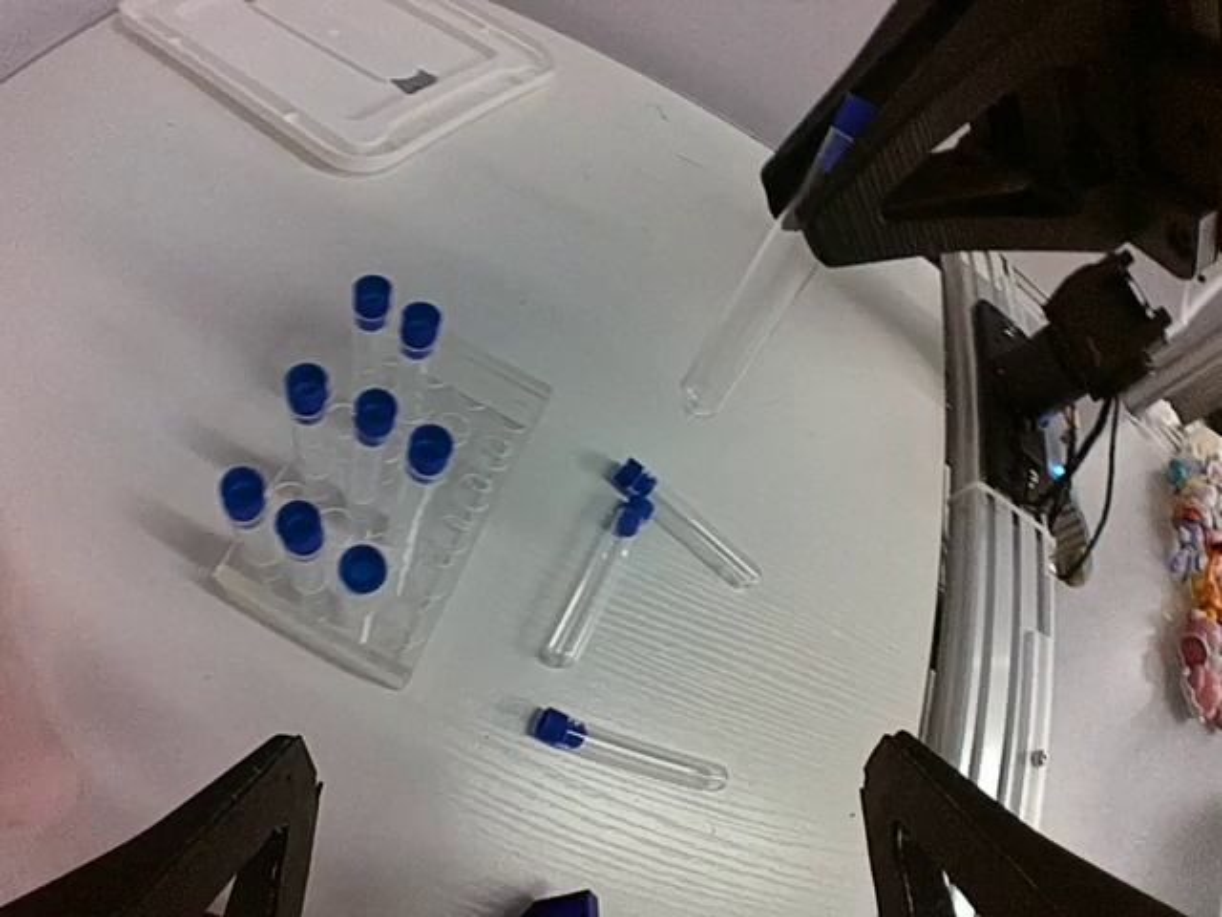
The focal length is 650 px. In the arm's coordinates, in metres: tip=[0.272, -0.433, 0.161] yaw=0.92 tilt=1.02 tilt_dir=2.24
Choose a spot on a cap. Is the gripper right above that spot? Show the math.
Cap: pixel (243, 501)
Where the gripper would land: (442, 784)
Error right in the picture ≈ -0.073 m
Error up in the picture ≈ 0.064 m
Picture right, in the arm's axes = (cos(yaw), sin(yaw)) = (cos(0.92), sin(0.92)) = (0.606, 0.796)
Picture up, in the arm's axes = (-sin(yaw), cos(yaw)) = (-0.796, 0.606)
Move = error right × picture right + error up × picture up = -0.073 × (0.606, 0.796) + 0.064 × (-0.796, 0.606) = (-0.095, -0.019) m
Goal = tip + move = (0.272, -0.433) + (-0.095, -0.019) = (0.177, -0.452) m
Distance to move = √((-0.095)² + (-0.019)²) = 0.097 m
Lined up (within 0.02 m)? 0.097 ≥ 0.02, so no
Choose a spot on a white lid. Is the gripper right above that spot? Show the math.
White lid: pixel (358, 81)
Where the gripper would land: (442, 784)
Error right in the picture ≈ -0.113 m
Error up in the picture ≈ 0.391 m
Picture right, in the arm's axes = (cos(yaw), sin(yaw)) = (cos(0.92), sin(0.92)) = (0.606, 0.796)
Picture up, in the arm's axes = (-sin(yaw), cos(yaw)) = (-0.796, 0.606)
Move = error right × picture right + error up × picture up = -0.113 × (0.606, 0.796) + 0.391 × (-0.796, 0.606) = (-0.380, 0.147) m
Goal = tip + move = (0.272, -0.433) + (-0.380, 0.147) = (-0.108, -0.286) m
Distance to move = √((-0.380)² + 0.147²) = 0.407 m
Lined up (within 0.02 m)? 0.407 ≥ 0.02, so no
